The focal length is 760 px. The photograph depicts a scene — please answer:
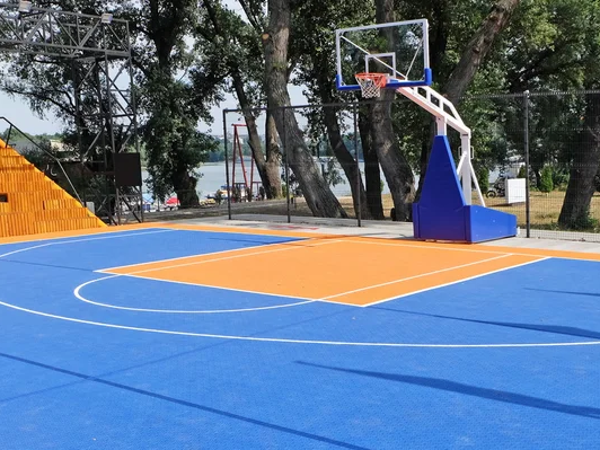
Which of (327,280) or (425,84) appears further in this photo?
(425,84)

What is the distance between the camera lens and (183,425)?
5.43 meters

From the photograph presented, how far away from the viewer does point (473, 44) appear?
19.1 meters

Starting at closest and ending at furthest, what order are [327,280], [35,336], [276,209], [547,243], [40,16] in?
[35,336] → [327,280] → [547,243] → [40,16] → [276,209]

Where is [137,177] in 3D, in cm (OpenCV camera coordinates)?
(-458, -133, 2144)

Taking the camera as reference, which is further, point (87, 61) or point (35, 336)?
point (87, 61)

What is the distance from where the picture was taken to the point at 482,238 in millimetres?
14266

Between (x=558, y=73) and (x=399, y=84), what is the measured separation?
14.2 m

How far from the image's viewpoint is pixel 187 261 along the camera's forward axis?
13523 mm

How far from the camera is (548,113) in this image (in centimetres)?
2398

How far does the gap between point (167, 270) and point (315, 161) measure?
11.3 meters

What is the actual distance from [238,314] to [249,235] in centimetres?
839

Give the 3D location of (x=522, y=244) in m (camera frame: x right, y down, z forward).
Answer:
(4.07, 0.35, 13.96)

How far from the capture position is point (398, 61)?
69.7 ft

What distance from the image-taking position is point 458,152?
21.8 meters

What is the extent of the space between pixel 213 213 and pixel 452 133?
8.21 meters

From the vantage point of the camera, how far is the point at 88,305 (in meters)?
9.91

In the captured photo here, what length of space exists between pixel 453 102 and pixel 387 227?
3.30 m

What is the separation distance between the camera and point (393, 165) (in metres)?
21.1

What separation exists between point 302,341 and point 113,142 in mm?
14744

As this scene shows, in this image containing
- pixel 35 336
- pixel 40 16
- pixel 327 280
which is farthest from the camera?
pixel 40 16

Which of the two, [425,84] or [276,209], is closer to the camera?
[425,84]

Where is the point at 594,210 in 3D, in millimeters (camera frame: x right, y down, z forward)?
(8813, -438, 22813)
